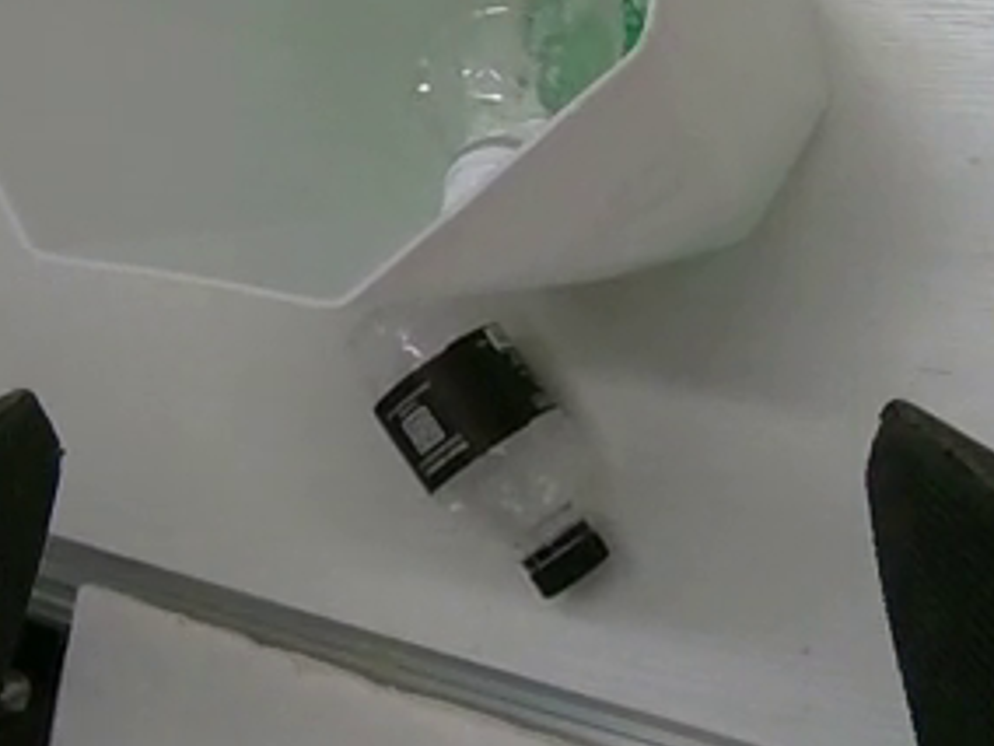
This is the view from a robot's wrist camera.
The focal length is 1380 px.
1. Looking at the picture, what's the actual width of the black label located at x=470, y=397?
Approximately 4.1 cm.
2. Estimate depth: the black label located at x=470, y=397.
53.4 cm from the camera.
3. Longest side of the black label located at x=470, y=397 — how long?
That's around 5.8 cm.
